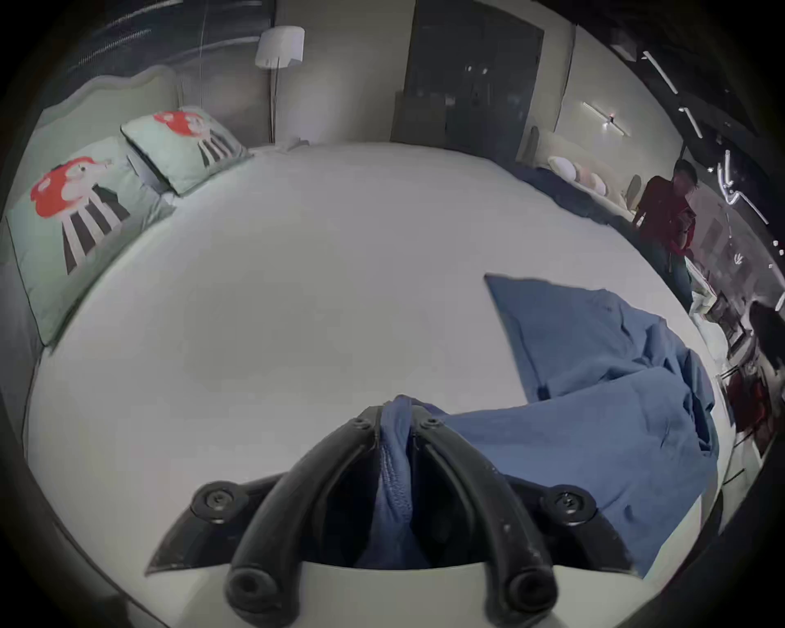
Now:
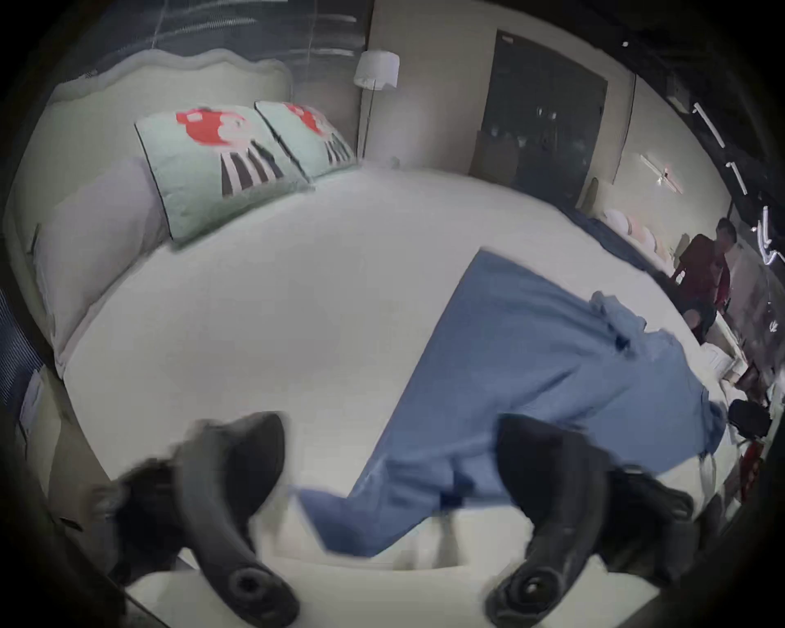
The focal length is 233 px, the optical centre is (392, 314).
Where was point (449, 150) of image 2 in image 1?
[370, 118]
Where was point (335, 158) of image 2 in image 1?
[213, 159]
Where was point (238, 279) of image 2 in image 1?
[77, 402]
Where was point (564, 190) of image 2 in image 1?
[500, 143]
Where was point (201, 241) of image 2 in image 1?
[65, 334]
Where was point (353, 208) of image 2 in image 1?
[196, 234]
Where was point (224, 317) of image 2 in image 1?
out of view
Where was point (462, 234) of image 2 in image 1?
[332, 235]
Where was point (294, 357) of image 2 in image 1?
out of view
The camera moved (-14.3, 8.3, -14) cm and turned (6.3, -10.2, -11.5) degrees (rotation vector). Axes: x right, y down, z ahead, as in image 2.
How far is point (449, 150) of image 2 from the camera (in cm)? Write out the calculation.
In image 1: (370, 118)
Lens distortion: too large to triangulate
Depth ≈ 213.6 cm
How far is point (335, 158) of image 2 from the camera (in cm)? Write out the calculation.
In image 1: (213, 159)
Lens distortion: too large to triangulate
Depth ≈ 75.6 cm
